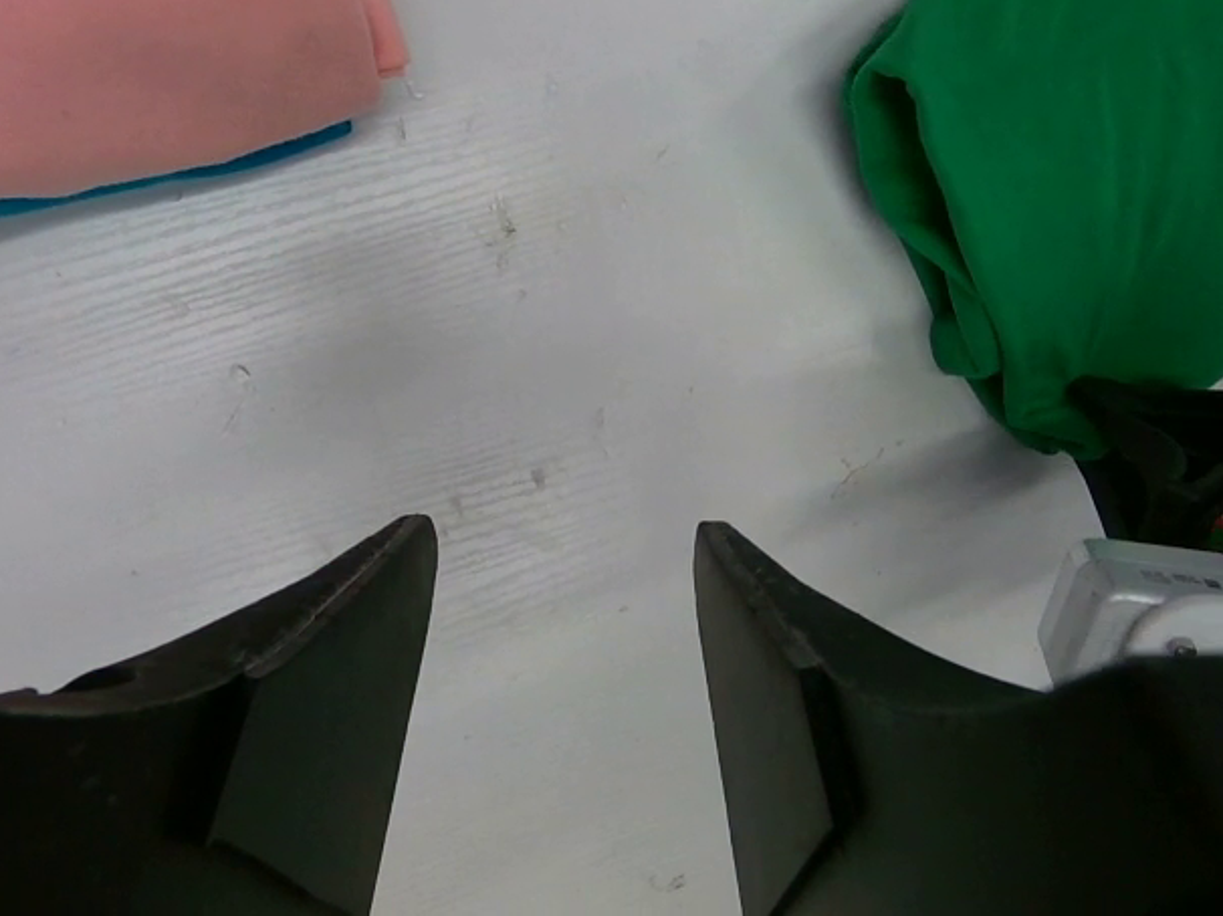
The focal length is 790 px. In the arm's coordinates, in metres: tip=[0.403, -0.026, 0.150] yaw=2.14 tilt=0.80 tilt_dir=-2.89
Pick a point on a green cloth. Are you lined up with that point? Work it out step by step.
Green cloth: at (1048, 107)
Going straight down, the gripper lands at: (460, 445)
Error right in the picture ≈ 0.202 m
Error up in the picture ≈ 0.120 m
Picture right, in the arm's axes = (cos(yaw), sin(yaw)) = (cos(2.14), sin(2.14)) = (-0.539, 0.842)
Picture up, in the arm's axes = (-sin(yaw), cos(yaw)) = (-0.842, -0.539)
Move = error right × picture right + error up × picture up = 0.202 × (-0.539, 0.842) + 0.120 × (-0.842, -0.539) = (-0.210, 0.105) m
Goal = tip + move = (0.403, -0.026) + (-0.210, 0.105) = (0.193, 0.079) m
Length of the move = √((-0.210)² + 0.105²) = 0.235 m
Lined up (within 0.02 m)? 0.235 ≥ 0.02, so no
